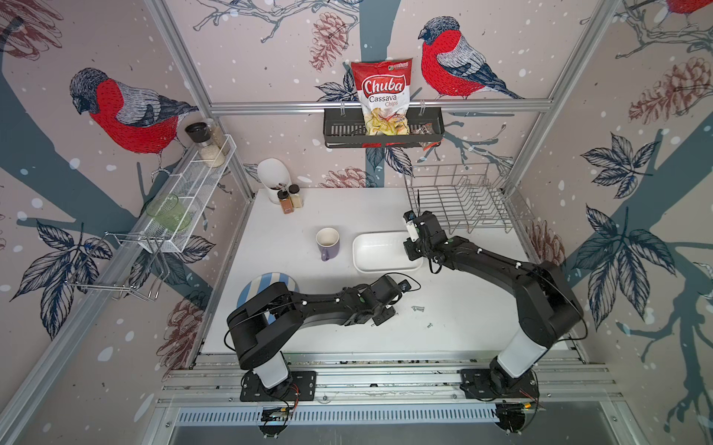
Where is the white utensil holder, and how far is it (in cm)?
(275, 175), 112.9 cm
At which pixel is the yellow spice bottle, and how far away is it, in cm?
(298, 201), 114.7 cm
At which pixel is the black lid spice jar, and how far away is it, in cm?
(200, 133), 79.9 cm
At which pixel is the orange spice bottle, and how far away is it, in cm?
(287, 206), 113.0 cm
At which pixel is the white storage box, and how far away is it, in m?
(373, 251), 1.034 m
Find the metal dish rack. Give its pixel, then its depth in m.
(471, 198), 1.129 m
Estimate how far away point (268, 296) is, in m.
0.485
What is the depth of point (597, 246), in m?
0.795
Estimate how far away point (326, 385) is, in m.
0.762
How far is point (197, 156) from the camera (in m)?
0.848
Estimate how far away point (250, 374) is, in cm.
76.3
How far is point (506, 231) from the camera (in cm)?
108.3
